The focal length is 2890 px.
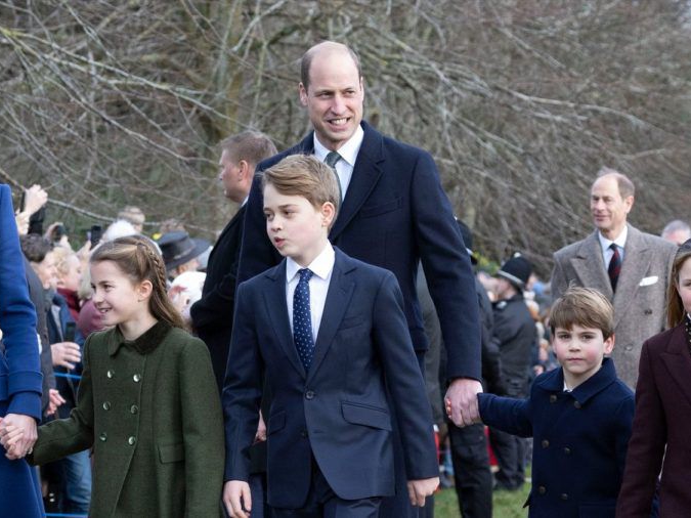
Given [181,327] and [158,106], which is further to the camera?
[158,106]

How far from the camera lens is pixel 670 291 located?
11.5 meters

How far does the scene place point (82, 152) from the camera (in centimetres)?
2398

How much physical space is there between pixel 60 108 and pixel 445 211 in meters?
12.2

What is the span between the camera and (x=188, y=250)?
1876 centimetres

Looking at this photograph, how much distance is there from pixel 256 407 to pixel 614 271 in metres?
6.72

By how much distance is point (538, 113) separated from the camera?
110 feet

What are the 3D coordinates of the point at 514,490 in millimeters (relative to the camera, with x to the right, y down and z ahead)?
(1429, 1962, 24465)

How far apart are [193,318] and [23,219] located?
3.22 m

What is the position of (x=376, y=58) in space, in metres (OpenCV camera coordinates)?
(0.33, -2.18, 31.49)

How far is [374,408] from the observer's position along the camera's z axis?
9970 millimetres

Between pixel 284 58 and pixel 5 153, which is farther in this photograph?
pixel 284 58

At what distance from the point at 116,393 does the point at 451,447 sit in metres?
7.55

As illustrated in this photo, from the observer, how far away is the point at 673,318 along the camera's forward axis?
37.4 ft

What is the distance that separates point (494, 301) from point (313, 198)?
15.9 metres

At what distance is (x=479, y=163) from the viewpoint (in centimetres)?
3408

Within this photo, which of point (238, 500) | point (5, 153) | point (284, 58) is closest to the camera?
point (238, 500)

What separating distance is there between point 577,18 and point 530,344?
13077 mm

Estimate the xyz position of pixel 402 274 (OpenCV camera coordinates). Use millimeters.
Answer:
(217, 60, 10916)

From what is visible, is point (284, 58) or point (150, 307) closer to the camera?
point (150, 307)

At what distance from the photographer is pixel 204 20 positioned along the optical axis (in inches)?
1084

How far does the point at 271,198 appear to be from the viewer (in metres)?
10.1

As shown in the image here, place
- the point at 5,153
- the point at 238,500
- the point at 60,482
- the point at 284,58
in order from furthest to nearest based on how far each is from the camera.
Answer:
the point at 284,58
the point at 5,153
the point at 60,482
the point at 238,500
